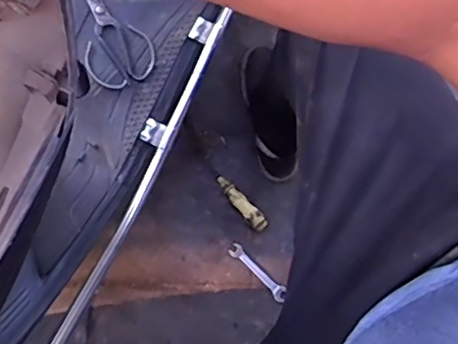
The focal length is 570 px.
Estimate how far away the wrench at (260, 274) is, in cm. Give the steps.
Edge pixels: (230, 244), (284, 299)
Actual size across the view: about 14.2 cm
Size in the image = sqrt((284 - 230)^2 + (299 - 244)^2) = 77 px
Distance from the camera = focal length * actual size / size in the image = 570 * 14.2 / 77 = 105.1 cm
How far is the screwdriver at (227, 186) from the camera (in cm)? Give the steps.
Edge pixels: (197, 149), (264, 229)
Actual size across the view: about 19.8 cm
Size in the image = sqrt((264 - 197)^2 + (229 - 149)^2) = 104 px
Distance from the camera = focal length * actual size / size in the image = 570 * 19.8 / 104 = 108.5 cm
